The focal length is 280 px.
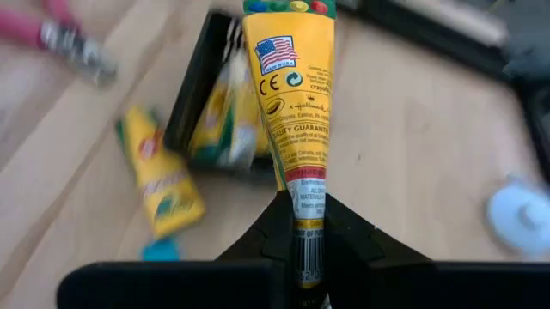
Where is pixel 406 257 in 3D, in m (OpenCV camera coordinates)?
(0.027, 0.021, 0.058)

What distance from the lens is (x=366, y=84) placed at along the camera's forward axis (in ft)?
1.094

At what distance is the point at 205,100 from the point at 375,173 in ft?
0.586

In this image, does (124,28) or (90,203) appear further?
(124,28)

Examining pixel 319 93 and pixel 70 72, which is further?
pixel 70 72

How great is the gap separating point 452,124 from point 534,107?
6.23 inches

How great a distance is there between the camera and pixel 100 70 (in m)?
0.233

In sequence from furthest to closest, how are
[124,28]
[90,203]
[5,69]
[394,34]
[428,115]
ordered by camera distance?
1. [394,34]
2. [428,115]
3. [124,28]
4. [5,69]
5. [90,203]

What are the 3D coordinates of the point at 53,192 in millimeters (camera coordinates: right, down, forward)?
(-154, 26, 190)

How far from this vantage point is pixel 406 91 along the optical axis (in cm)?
35.0

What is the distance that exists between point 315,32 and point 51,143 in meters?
0.214

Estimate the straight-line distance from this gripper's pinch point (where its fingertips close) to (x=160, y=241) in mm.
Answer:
134

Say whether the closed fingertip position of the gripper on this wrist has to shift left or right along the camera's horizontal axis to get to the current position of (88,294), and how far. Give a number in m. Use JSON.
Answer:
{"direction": "left", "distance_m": 0.035}

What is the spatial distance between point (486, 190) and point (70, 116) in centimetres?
42.2

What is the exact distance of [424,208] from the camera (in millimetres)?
280

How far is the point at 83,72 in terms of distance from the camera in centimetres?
23.1

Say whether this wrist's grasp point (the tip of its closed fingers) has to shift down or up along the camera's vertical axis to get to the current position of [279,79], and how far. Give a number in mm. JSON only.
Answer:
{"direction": "up", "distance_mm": 42}

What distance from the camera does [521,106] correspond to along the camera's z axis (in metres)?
0.412

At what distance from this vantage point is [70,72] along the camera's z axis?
0.757 ft

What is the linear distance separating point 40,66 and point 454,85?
18.59 inches

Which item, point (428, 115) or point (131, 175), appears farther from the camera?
point (428, 115)

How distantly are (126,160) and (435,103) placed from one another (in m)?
0.359

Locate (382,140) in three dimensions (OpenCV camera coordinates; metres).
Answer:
(0.116, -0.017, 0.302)

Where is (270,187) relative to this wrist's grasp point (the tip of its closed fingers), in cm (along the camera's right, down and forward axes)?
(-1.5, 0.9, 13.0)

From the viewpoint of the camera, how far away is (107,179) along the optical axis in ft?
0.669

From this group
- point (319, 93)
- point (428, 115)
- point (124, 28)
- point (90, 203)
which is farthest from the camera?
point (428, 115)

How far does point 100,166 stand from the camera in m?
0.207
